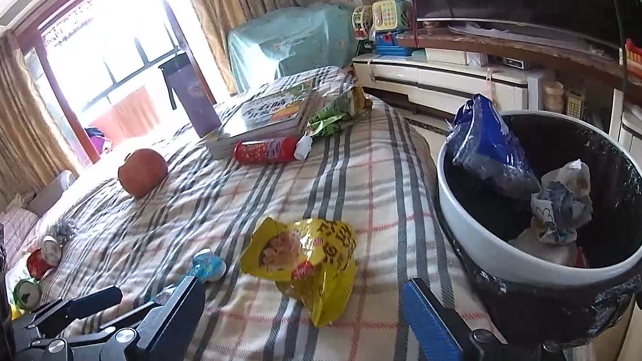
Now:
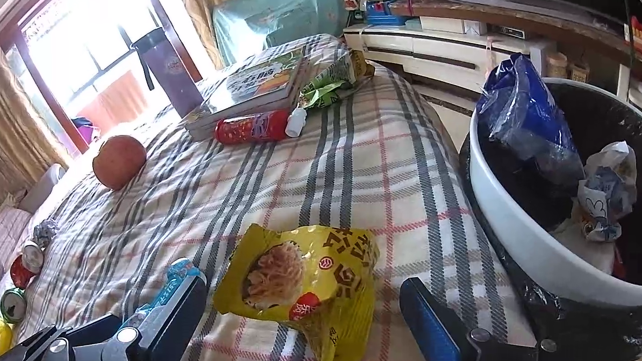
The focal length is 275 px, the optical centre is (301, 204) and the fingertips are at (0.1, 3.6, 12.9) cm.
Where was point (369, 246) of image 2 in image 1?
[349, 234]
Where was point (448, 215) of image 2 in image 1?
[414, 217]
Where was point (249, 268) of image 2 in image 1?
[264, 247]
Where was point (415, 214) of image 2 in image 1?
[390, 217]
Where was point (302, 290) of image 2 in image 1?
[300, 260]
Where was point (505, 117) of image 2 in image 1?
[462, 145]
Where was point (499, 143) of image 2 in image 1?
[461, 166]
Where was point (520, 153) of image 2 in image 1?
[480, 173]
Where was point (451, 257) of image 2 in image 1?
[413, 246]
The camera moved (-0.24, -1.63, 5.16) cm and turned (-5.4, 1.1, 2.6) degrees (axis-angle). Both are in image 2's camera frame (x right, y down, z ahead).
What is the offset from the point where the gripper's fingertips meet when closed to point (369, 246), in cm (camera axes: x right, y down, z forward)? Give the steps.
Same point in image 1: (349, 234)
Lens distortion: small
Corrected for the turn = (349, 234) rotated by (5.4, -1.1, -2.6) degrees = (344, 206)
Disparity in y = 206 - 246 = -40 px
Pixels from centre = 206 - 204 = 2 px
Depth = (focal length * move down - pixels from centre * move ahead) / disparity = (275 * (-1.63) - 2 * 5.16) / (-40) = (-448.25 - 10.32) / (-40) = -458.57 / (-40) = 11.5 cm
Right of the camera = (x - centre x) * depth / focal length = (369 - 301) * 11.5 / 275 = 2.8 cm
Down from the camera = (y - centre y) * depth / focal length = (246 - 204) * 11.5 / 275 = 1.8 cm
From the fingertips = (right, down, depth) - fingertips = (2.8, 1.8, 11.5) - (0.1, 3.6, 12.9) = (2.7, -1.8, -1.4) cm
Would closing now pinch that exact spot? no
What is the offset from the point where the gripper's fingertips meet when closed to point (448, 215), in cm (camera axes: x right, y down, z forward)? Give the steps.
Same point in image 1: (414, 217)
Lens distortion: too large to triangulate
Depth by eye ≈ 12.9 cm
Right of the camera ≈ 7.8 cm
Down from the camera ≈ 0.6 cm
From the fingertips = (right, down, depth) - fingertips = (7.8, 0.6, 12.9) - (0.1, 3.6, 12.9) = (7.7, -3.0, 0.0) cm
Would closing now pinch that exact spot? no
